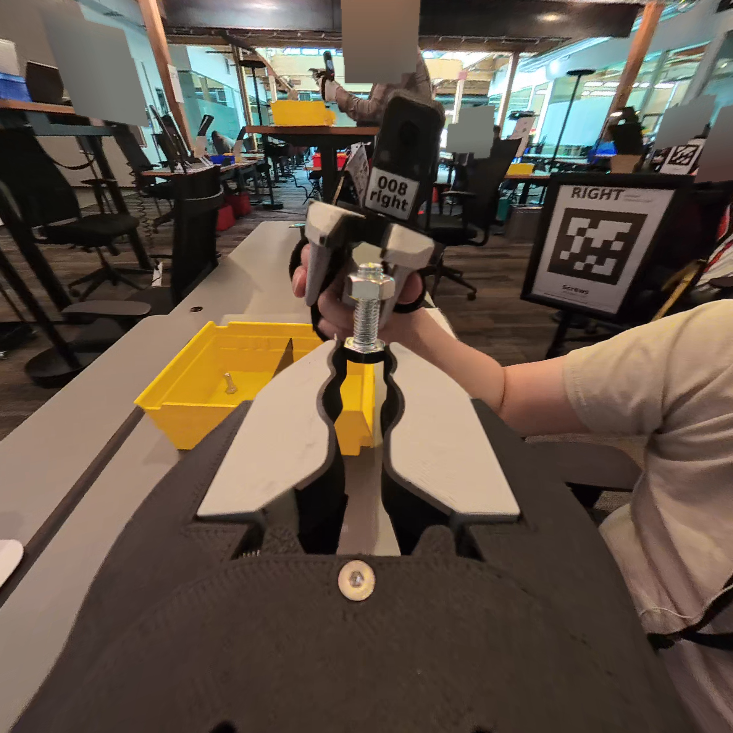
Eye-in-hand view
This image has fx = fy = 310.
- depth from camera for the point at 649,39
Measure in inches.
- 173.3 in
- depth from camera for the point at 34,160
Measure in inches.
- 79.9 in
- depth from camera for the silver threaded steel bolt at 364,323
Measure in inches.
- 4.6 in
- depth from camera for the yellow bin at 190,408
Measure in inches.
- 14.7 in
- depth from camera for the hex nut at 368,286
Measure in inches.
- 4.3 in
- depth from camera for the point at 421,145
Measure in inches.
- 8.8 in
